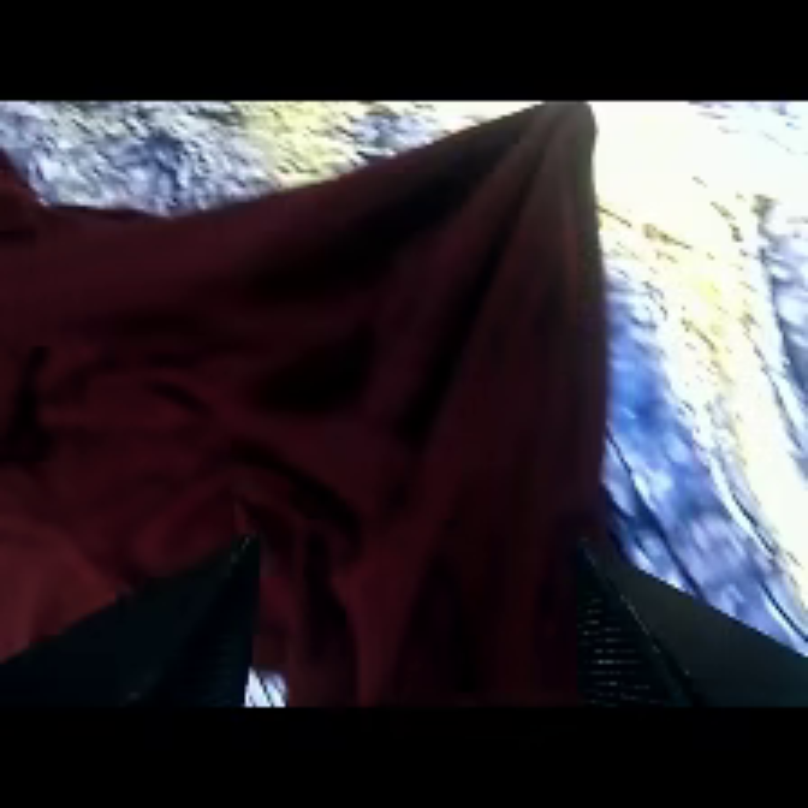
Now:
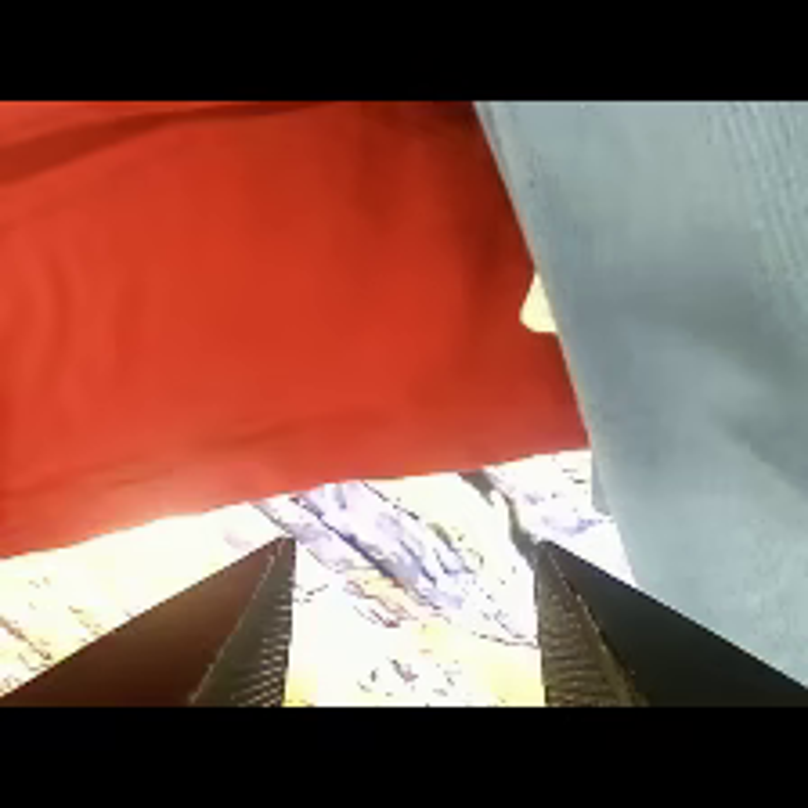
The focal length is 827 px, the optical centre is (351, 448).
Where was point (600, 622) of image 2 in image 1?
on the gripper
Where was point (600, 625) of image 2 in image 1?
on the gripper
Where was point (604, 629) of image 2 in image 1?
on the gripper
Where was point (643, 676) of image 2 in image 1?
on the gripper
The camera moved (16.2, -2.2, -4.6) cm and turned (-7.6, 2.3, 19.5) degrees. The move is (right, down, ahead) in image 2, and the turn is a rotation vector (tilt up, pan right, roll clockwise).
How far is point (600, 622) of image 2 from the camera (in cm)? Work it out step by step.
Same point in image 1: it moves with the camera, so can't triangulate
Depth: about 14.0 cm
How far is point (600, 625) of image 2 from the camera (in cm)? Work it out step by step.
Same point in image 1: it moves with the camera, so can't triangulate
Depth: about 14.0 cm
